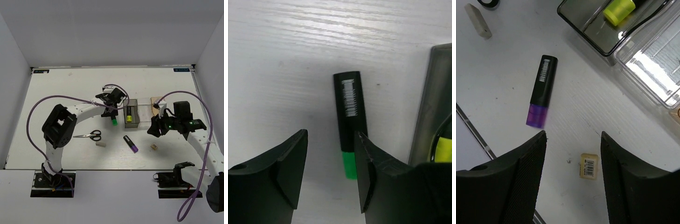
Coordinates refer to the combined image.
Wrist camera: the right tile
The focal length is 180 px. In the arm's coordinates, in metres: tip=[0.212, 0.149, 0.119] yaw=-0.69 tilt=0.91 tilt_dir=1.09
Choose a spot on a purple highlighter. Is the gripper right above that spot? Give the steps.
Purple highlighter: pixel (541, 91)
Spot straight below the gripper: (596, 126)
Offset right in the picture ≈ -0.078 m
Offset up in the picture ≈ 0.050 m
Picture right, in the arm's axes = (cos(yaw), sin(yaw)) = (cos(-0.69), sin(-0.69)) = (0.771, -0.637)
Picture up, in the arm's axes = (-sin(yaw), cos(yaw)) = (0.637, 0.771)
Move = offset right × picture right + offset up × picture up = -0.078 × (0.771, -0.637) + 0.050 × (0.637, 0.771) = (-0.028, 0.088) m
Target = tip + move = (0.212, 0.149) + (-0.028, 0.088) = (0.184, 0.237) m
Distance to move = √((-0.028)² + 0.088²) = 0.092 m
Lined up (within 0.02 m)? 0.092 ≥ 0.02, so no
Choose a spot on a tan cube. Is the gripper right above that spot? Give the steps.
Tan cube: pixel (589, 165)
Spot straight below the gripper: (596, 126)
Offset right in the picture ≈ -0.008 m
Offset up in the picture ≈ -0.052 m
Picture right, in the arm's axes = (cos(yaw), sin(yaw)) = (cos(-0.69), sin(-0.69)) = (0.771, -0.637)
Picture up, in the arm's axes = (-sin(yaw), cos(yaw)) = (0.637, 0.771)
Move = offset right × picture right + offset up × picture up = -0.008 × (0.771, -0.637) + (-0.052) × (0.637, 0.771) = (-0.039, -0.035) m
Target = tip + move = (0.212, 0.149) + (-0.039, -0.035) = (0.173, 0.114) m
Distance to move = √((-0.039)² + (-0.035)²) = 0.052 m
Lined up (within 0.02 m)? 0.052 ≥ 0.02, so no
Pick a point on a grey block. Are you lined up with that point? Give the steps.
Grey block: pixel (478, 20)
Spot straight below the gripper: (596, 126)
Offset right in the picture ≈ -0.183 m
Offset up in the picture ≈ 0.162 m
Picture right, in the arm's axes = (cos(yaw), sin(yaw)) = (cos(-0.69), sin(-0.69)) = (0.771, -0.637)
Picture up, in the arm's axes = (-sin(yaw), cos(yaw)) = (0.637, 0.771)
Move = offset right × picture right + offset up × picture up = -0.183 × (0.771, -0.637) + 0.162 × (0.637, 0.771) = (-0.038, 0.241) m
Target = tip + move = (0.212, 0.149) + (-0.038, 0.241) = (0.174, 0.390) m
Distance to move = √((-0.038)² + 0.241²) = 0.244 m
Lined up (within 0.02 m)? 0.244 ≥ 0.02, so no
